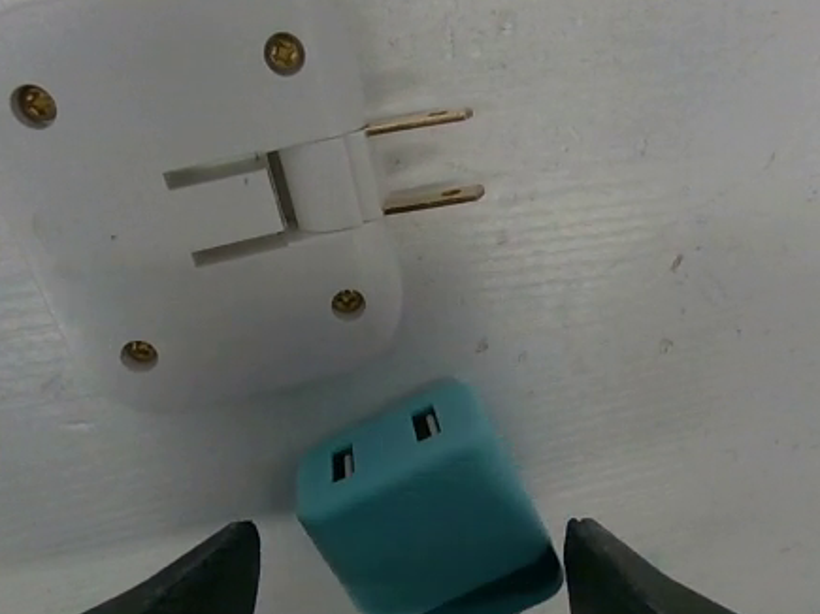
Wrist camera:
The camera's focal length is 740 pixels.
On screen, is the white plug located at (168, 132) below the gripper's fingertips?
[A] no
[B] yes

A

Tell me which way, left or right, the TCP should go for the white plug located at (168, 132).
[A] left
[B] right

A

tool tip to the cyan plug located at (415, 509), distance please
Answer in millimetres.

17 millimetres

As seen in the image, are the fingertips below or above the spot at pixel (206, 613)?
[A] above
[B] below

A

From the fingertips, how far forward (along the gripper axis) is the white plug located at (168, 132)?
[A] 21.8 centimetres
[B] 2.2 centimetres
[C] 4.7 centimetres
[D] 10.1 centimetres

B

